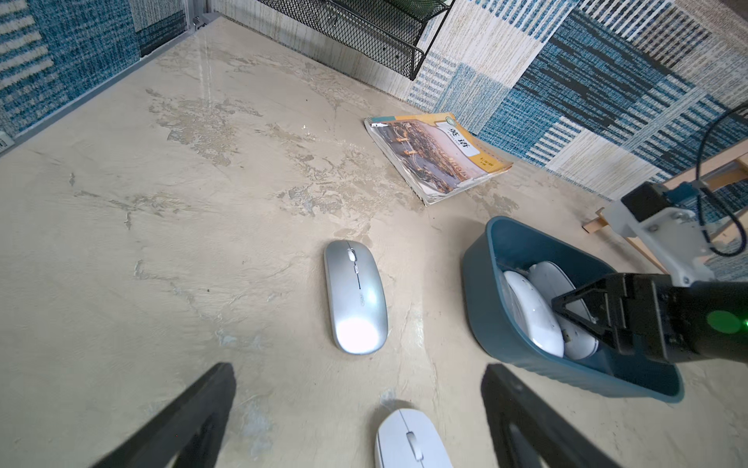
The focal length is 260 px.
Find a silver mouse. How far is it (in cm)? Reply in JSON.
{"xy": [354, 281], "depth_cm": 24.9}
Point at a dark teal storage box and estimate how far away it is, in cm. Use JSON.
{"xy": [512, 246], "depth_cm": 35.0}
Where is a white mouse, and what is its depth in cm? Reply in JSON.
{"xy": [409, 445], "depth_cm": 19.1}
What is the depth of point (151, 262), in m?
0.219
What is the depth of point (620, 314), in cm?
23.8
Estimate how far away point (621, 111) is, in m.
0.560
